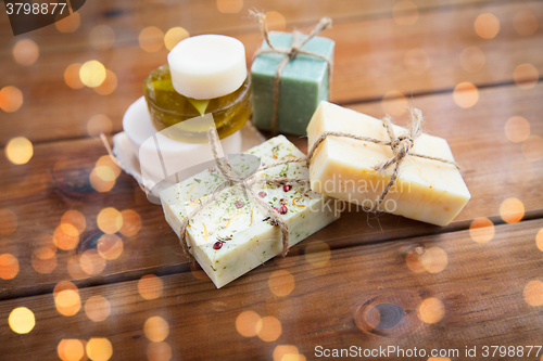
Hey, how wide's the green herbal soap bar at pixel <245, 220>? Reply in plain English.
About 5.3 centimetres.
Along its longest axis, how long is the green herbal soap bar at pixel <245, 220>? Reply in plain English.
Best guess, 8.0 centimetres.
